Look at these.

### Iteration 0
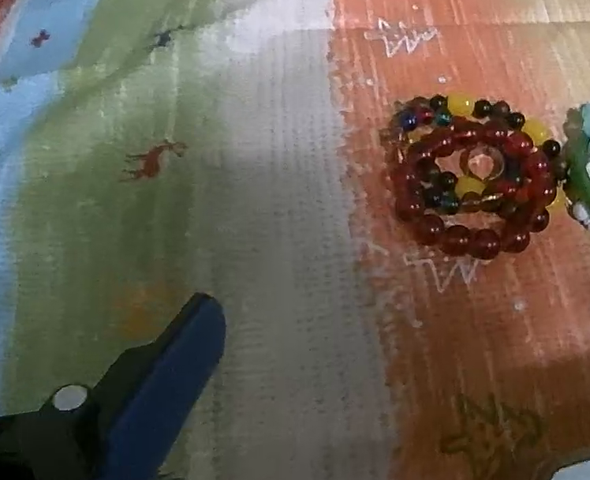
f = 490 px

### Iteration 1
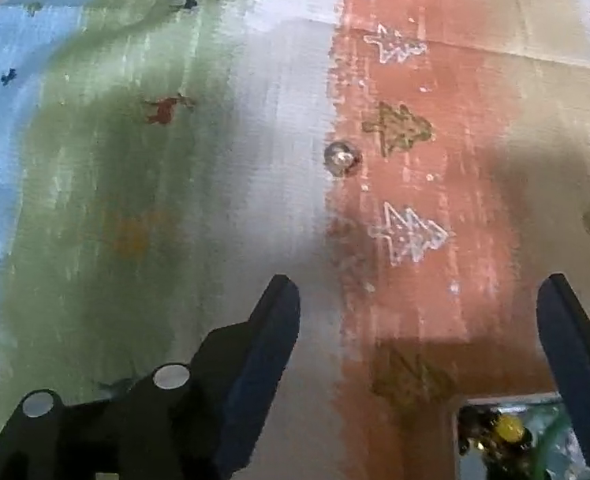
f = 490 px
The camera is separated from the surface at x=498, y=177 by 0.27 m.
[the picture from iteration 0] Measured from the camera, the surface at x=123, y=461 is 0.07 m away.
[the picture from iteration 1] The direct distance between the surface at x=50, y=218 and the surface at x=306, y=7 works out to 0.21 m.
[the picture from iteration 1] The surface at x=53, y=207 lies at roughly 0.25 m from the camera.
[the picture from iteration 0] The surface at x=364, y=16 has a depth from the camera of 0.27 m.
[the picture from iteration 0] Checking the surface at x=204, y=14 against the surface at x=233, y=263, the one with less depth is the surface at x=233, y=263.
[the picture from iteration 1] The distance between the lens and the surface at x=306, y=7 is 0.31 m.
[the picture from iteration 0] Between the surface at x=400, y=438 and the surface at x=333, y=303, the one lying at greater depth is the surface at x=333, y=303.
